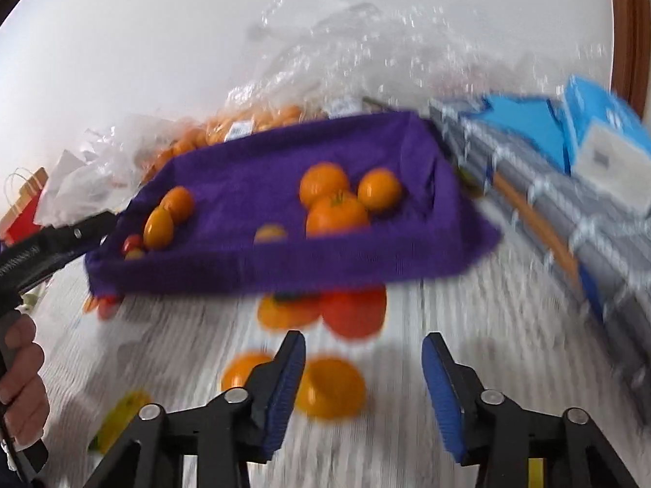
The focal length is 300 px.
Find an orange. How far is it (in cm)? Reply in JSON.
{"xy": [329, 387], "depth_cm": 12.3}
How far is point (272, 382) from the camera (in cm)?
8.2
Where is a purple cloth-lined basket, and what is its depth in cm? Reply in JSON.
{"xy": [279, 267], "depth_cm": 18.2}
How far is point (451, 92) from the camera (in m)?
0.335
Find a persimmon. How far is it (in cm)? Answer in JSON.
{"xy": [289, 311], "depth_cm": 18.5}
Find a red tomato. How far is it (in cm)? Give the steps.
Position in the image: (357, 314)
Endpoints: (323, 320), (385, 311)
Size in pixels = sqrt((385 - 323)^2 + (320 - 311)^2) = 63 px
Real size: about 3.8 cm
Distance = focal length * real size / size in pixels = 300 * 3.8 / 63 = 18.1 cm
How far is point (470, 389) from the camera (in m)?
0.080
